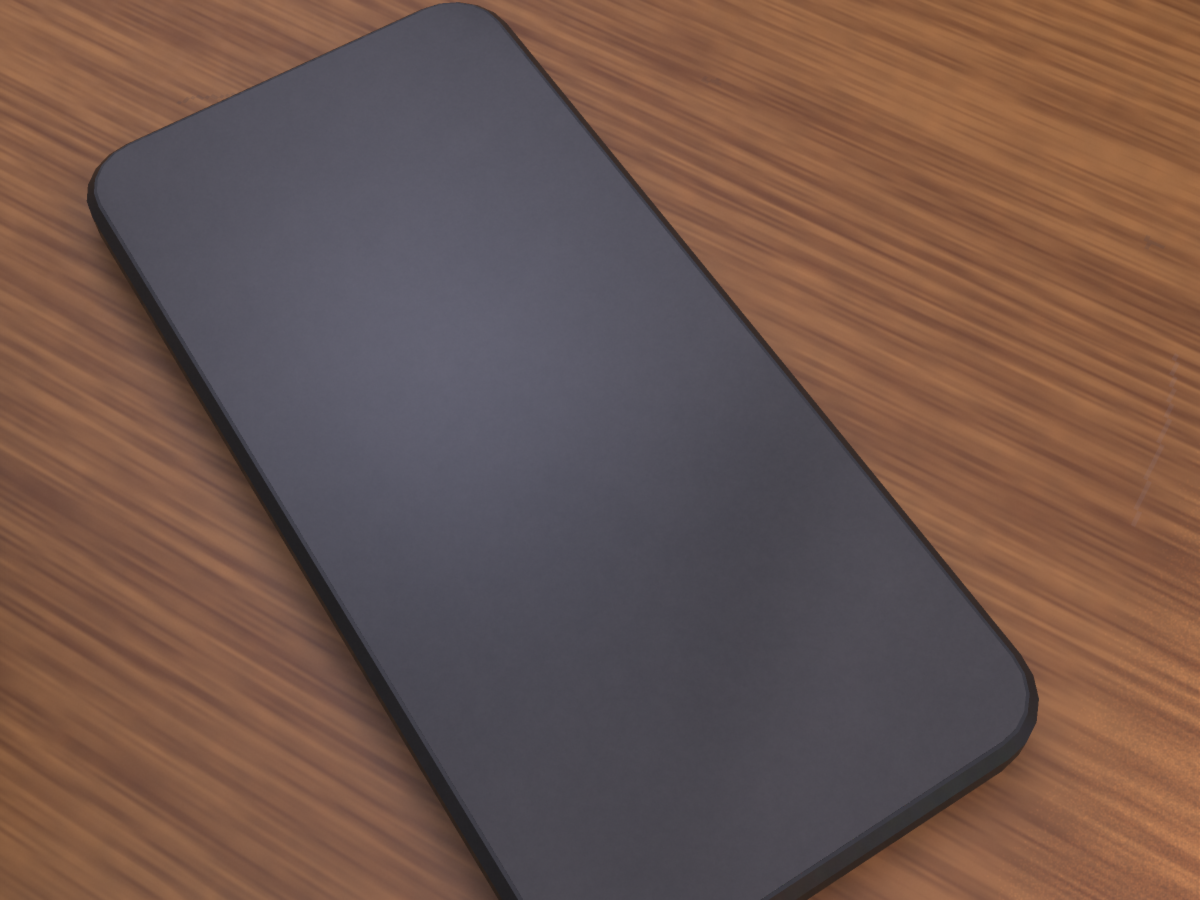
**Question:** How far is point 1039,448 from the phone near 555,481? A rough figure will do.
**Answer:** Best guess: 0.07 metres.

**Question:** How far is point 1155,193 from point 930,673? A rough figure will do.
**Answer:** Best guess: 0.10 metres.

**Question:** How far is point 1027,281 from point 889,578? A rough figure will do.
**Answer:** Best guess: 0.06 metres.

